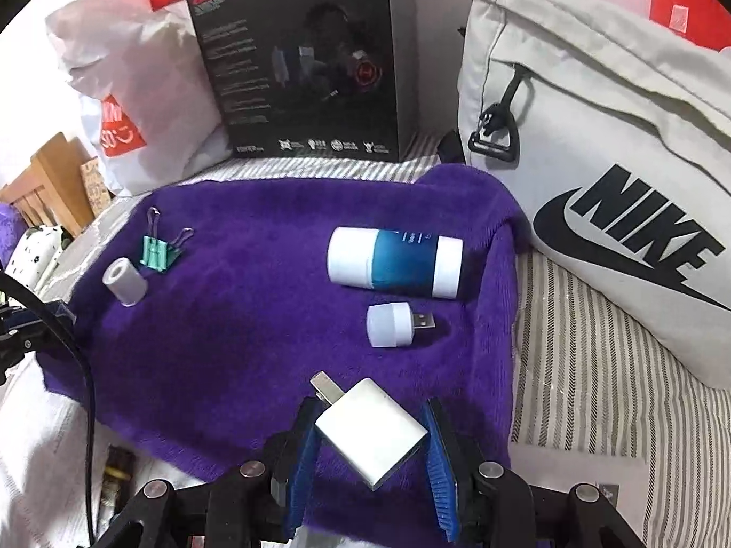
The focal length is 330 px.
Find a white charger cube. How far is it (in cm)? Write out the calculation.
Location: (372, 433)
Edge pixels: (339, 454), (393, 400)
Apparent size = sqrt((393 - 339)^2 + (454 - 400)^2) = 76 px
Actual size: about 2.5 cm
Depth = focal length * actual size / apparent size = 330 * 2.5 / 76 = 10.9 cm
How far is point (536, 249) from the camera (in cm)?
22.0
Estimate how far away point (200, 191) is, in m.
0.251
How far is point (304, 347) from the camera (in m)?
0.184
